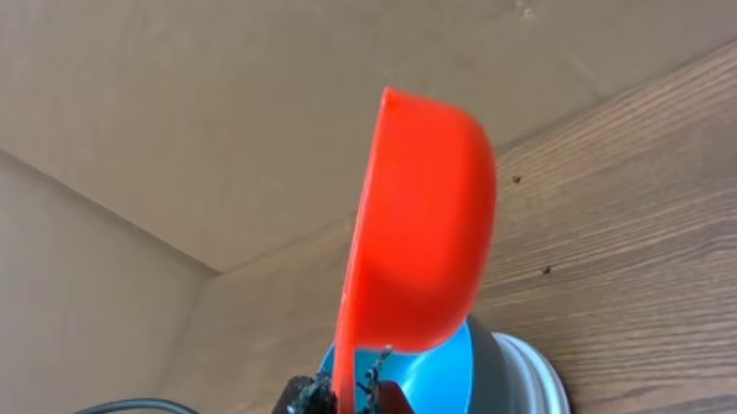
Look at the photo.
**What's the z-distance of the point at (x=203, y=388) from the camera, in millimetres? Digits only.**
862

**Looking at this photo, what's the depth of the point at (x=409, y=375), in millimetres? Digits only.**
445

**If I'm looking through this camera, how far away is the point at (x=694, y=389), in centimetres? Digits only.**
32.3

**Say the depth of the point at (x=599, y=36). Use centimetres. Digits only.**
45.3

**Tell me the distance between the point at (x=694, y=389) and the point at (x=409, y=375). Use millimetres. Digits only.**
194

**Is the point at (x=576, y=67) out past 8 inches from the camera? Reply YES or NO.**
YES

